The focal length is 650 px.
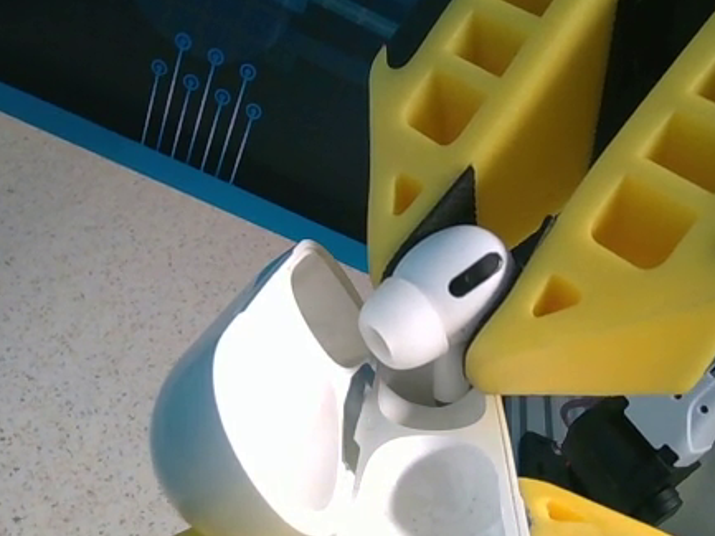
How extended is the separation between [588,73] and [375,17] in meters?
0.587

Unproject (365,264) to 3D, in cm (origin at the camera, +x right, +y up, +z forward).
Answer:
(1.1, 0.4, 74.6)

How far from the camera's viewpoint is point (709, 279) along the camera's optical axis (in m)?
0.073

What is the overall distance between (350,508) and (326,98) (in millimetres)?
665

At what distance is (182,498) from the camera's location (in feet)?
0.214

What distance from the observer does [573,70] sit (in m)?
0.098

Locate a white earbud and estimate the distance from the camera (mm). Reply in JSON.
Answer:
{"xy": [430, 310], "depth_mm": 84}

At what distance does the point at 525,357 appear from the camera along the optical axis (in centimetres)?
8.2

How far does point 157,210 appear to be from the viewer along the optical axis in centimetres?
67.5

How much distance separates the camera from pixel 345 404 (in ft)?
0.266

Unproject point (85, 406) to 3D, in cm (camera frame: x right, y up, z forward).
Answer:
(-19.2, -9.8, 46.8)

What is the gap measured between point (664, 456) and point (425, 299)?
0.403 m

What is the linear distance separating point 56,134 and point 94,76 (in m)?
0.078

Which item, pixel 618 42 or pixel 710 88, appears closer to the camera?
pixel 710 88

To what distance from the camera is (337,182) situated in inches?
29.46

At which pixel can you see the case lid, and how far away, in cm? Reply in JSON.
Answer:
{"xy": [240, 418], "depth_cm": 6.4}

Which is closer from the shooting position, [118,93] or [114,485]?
[114,485]

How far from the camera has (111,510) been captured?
0.416 metres

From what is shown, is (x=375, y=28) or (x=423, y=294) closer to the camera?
(x=423, y=294)
